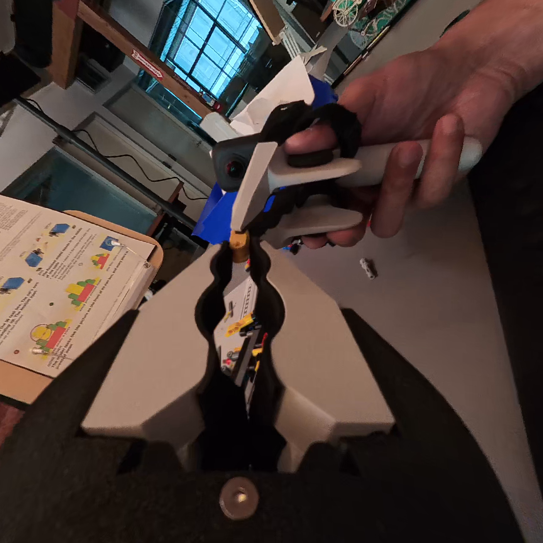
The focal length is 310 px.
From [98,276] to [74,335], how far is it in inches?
4.49

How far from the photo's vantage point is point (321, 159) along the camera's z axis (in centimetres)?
17.5

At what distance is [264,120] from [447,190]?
13.88 inches

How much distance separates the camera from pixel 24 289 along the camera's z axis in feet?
1.579

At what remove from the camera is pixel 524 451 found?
13.8 cm

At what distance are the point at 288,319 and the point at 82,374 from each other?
0.056m

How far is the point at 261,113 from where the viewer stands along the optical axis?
1.600 feet

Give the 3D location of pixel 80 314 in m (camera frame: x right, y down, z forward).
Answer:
(-0.320, 0.072, 0.485)

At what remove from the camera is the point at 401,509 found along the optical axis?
1.95 inches

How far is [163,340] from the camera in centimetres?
8.2

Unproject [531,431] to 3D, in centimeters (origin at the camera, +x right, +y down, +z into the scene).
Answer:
(10.1, 6.4, 13.1)

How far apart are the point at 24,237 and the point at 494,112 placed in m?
0.676

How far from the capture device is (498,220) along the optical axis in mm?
193

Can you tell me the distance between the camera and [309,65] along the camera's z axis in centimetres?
69.7

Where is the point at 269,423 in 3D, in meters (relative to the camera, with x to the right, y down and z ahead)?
(-0.003, 0.111, 0.222)

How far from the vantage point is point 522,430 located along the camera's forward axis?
142 mm
